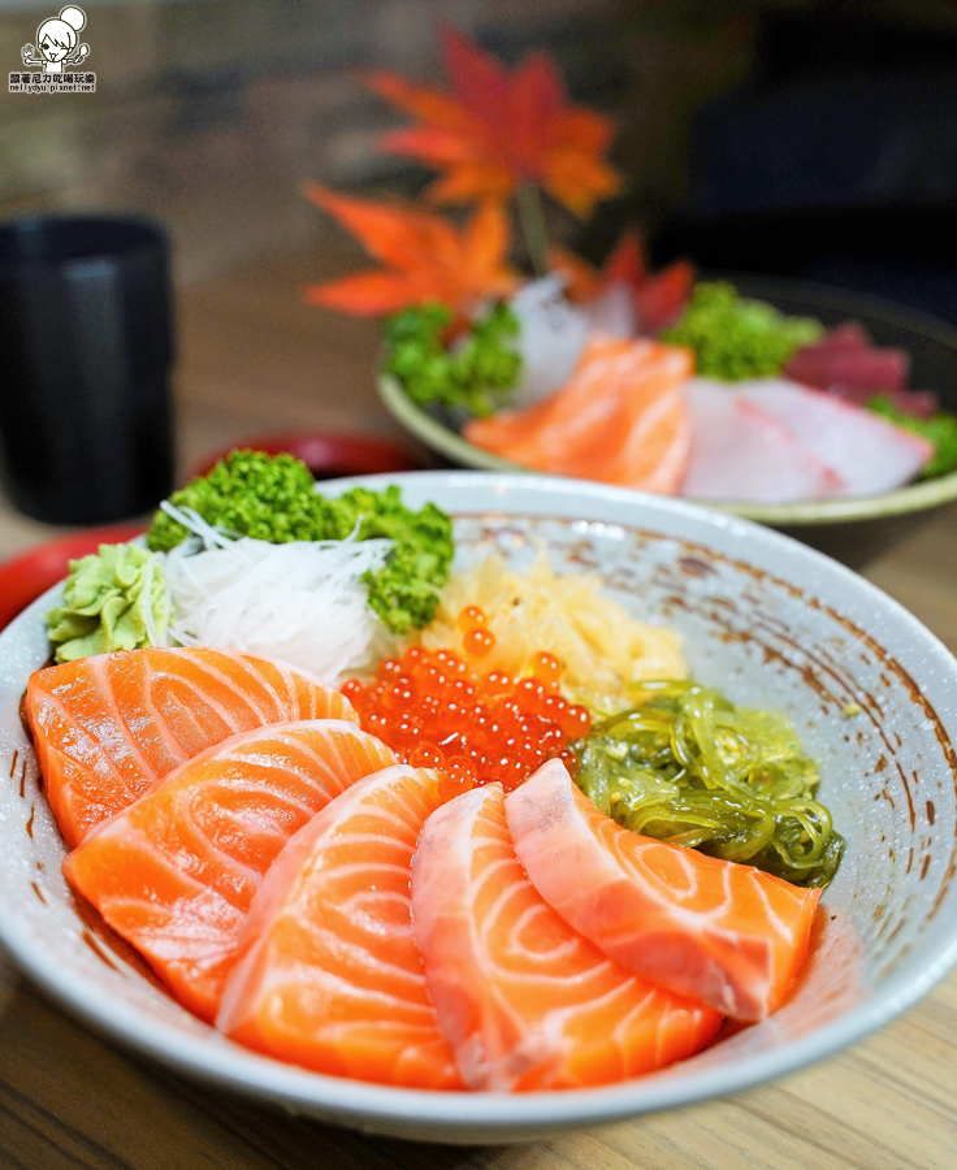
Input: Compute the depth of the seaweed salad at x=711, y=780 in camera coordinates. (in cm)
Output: 31.3 centimeters
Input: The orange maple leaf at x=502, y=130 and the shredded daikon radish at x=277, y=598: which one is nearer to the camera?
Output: The shredded daikon radish
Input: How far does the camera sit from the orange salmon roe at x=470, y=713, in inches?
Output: 12.6 inches
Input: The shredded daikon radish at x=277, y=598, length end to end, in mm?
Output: 50 millimeters
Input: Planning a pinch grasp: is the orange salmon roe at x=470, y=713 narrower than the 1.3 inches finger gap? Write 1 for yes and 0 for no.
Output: 0
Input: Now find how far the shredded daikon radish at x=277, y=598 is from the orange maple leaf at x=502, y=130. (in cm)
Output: 25.9 centimeters
